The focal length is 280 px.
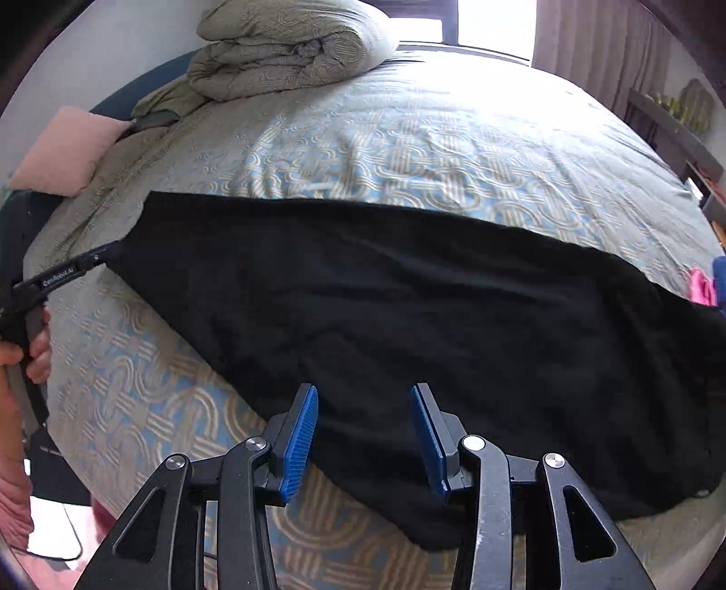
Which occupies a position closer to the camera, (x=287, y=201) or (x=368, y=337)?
(x=368, y=337)

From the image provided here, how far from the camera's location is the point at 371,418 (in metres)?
0.156

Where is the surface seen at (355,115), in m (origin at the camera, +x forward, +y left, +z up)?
(0.392, 0.016, 0.352)

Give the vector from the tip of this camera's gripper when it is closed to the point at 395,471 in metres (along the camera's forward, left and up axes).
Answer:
(0.010, -0.016, -0.050)

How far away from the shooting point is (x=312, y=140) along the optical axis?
36.5 cm

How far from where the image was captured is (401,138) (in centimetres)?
32.6

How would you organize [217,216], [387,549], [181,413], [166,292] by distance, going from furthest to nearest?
[217,216] > [166,292] > [181,413] > [387,549]

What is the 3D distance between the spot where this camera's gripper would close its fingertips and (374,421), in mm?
35

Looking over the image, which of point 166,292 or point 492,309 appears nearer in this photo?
point 492,309

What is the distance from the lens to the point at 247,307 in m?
0.209

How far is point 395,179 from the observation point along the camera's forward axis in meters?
0.277

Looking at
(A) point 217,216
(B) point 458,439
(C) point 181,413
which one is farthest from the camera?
(A) point 217,216

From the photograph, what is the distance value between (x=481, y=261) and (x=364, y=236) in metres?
0.099

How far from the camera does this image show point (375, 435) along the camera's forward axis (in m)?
0.149

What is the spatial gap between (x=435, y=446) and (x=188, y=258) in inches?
11.47

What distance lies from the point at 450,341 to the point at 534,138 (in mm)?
393

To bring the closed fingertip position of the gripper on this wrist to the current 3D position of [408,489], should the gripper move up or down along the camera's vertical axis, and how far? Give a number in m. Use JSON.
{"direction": "down", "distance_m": 0.060}

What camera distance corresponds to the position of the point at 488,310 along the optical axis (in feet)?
0.599

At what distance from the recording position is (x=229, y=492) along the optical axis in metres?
0.052

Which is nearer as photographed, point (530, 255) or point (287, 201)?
point (530, 255)

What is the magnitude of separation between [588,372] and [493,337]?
0.080 metres

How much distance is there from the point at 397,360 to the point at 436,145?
11.61 inches

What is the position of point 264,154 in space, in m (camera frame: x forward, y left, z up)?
(0.358, 0.155, 0.252)

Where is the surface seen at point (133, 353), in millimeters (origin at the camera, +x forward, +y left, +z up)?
(211, 236, -36)

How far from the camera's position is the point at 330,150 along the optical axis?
338 millimetres

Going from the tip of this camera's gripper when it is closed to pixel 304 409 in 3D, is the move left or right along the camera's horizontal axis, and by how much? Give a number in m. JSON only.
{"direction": "left", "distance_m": 0.023}

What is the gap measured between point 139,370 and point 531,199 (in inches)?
17.14
